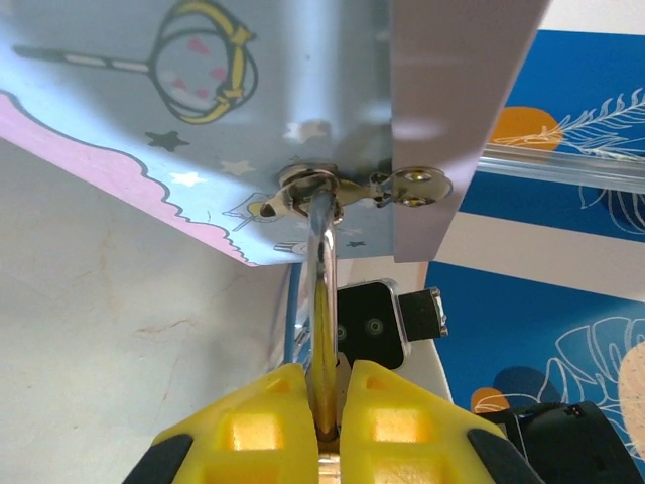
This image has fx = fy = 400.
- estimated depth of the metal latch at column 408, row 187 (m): 0.080
